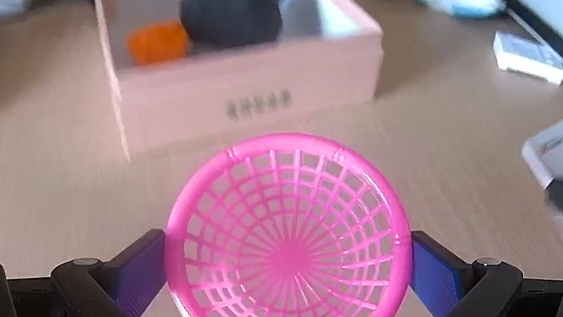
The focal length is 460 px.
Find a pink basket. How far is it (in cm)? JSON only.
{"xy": [287, 244], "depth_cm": 14.2}
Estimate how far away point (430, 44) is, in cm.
45.2
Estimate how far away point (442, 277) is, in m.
0.11
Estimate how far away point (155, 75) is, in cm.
27.5
